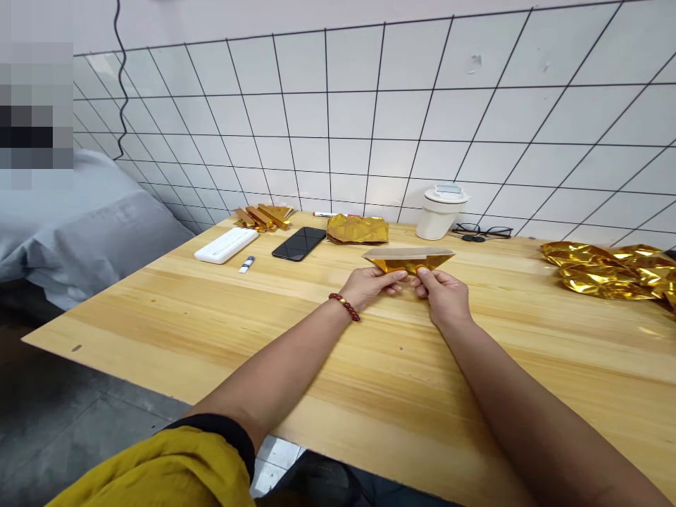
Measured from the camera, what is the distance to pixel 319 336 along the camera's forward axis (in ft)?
0.953

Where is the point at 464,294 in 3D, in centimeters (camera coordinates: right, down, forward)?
(18.7, 8.1, 33.2)

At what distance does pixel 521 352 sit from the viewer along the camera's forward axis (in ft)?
1.073

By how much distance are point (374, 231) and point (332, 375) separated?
0.410m

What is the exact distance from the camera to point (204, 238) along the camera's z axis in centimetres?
57.7

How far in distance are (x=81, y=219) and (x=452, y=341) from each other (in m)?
0.774

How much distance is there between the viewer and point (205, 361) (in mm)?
307

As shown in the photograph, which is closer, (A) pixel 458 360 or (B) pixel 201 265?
(A) pixel 458 360

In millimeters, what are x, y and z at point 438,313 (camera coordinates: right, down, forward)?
(145, 115, 322)

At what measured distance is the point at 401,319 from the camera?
0.363 m

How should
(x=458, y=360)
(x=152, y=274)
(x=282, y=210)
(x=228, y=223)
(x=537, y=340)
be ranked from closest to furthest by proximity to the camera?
(x=458, y=360) < (x=537, y=340) < (x=152, y=274) < (x=228, y=223) < (x=282, y=210)

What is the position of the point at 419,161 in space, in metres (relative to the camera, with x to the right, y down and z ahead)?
(0.182, -0.272, 0.505)

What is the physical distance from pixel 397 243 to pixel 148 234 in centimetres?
66.5

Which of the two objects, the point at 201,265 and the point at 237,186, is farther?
the point at 237,186

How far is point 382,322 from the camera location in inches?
13.92

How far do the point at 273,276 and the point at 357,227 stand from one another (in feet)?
0.908

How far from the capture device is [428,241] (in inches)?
22.51

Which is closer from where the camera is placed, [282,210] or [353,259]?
[353,259]

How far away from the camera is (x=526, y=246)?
0.555m

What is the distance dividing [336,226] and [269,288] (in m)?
0.286

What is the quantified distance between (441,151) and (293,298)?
0.501 m

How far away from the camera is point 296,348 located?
26.7cm

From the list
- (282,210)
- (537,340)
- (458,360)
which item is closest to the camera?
(458,360)
